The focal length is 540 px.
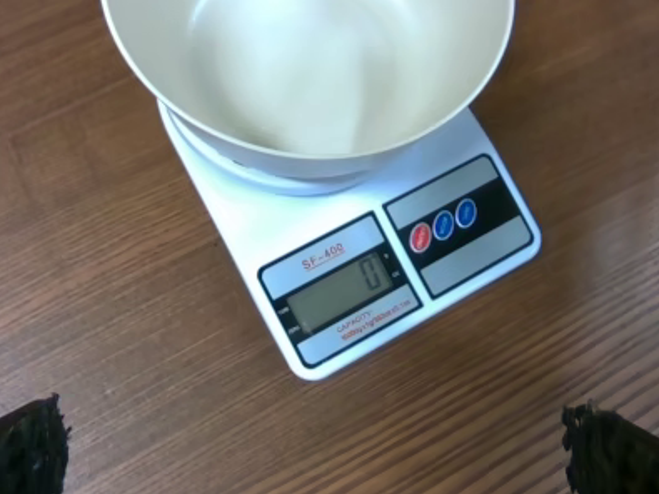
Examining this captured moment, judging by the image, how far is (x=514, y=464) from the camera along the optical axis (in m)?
0.278

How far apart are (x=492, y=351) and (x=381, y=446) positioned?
0.078 meters

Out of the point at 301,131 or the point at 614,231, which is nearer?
the point at 301,131

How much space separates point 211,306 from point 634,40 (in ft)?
1.030

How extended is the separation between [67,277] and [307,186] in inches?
5.26

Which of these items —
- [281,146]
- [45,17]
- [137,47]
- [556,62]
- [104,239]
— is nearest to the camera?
[137,47]

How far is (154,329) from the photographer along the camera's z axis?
0.277 m

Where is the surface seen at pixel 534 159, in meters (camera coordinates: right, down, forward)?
(0.122, -0.052, 0.320)

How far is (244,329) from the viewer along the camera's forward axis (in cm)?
28.1

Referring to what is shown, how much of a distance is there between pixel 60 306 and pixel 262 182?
12.1 cm

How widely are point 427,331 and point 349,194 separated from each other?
8.4cm

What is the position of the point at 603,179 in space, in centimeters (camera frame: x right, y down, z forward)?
(16.3, -4.0, 32.1)

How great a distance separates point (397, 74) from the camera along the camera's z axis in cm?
27.8

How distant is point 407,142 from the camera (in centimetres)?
19.8

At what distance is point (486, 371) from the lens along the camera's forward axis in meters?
0.288

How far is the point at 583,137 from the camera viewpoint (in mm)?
326

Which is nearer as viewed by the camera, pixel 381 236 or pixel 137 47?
pixel 137 47

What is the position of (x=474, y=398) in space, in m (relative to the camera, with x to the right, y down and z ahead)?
(0.076, 0.079, 0.284)

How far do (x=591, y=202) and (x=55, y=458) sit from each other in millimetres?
307

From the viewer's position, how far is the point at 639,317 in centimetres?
30.3

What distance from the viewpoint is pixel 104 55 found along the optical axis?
1.013 ft

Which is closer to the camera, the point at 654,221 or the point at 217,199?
the point at 217,199

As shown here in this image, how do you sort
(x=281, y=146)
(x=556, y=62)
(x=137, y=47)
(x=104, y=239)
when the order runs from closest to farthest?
(x=137, y=47), (x=281, y=146), (x=104, y=239), (x=556, y=62)
